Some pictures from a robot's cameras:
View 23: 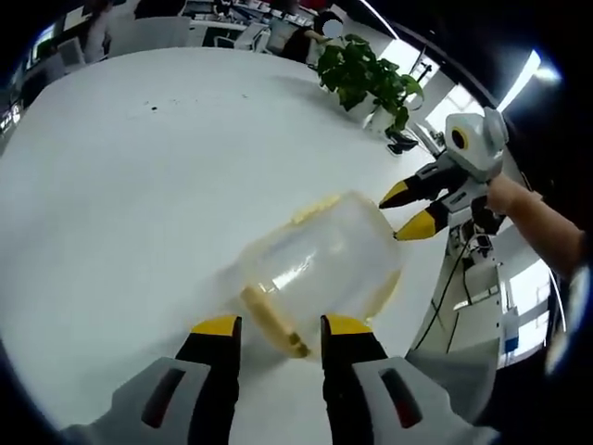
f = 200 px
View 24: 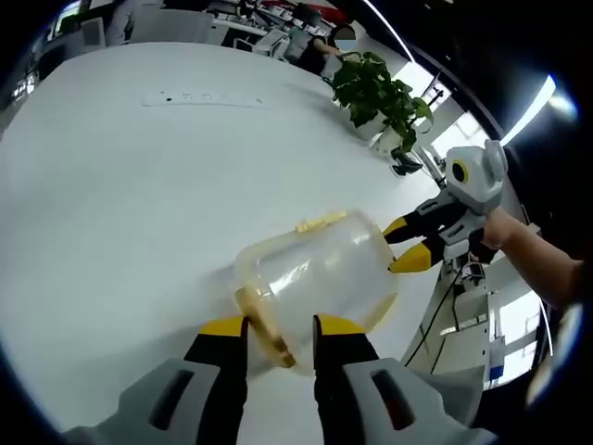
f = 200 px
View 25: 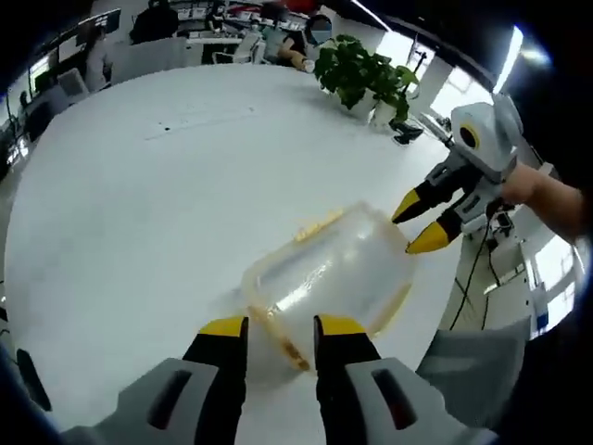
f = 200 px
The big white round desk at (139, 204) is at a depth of 21.1 centimetres.
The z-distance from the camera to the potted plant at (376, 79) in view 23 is 41.5 centimetres.
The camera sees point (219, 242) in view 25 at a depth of 21.9 centimetres.
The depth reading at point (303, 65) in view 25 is 80.8 centimetres.
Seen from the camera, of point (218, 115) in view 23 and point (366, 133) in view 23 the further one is point (366, 133) in view 23.
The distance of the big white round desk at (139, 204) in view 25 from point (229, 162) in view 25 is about 15.5 centimetres.
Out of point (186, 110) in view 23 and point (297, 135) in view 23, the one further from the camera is point (297, 135) in view 23.
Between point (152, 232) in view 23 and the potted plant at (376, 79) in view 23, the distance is 63.3 centimetres.
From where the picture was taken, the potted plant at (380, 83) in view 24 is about 42.2 centimetres away.
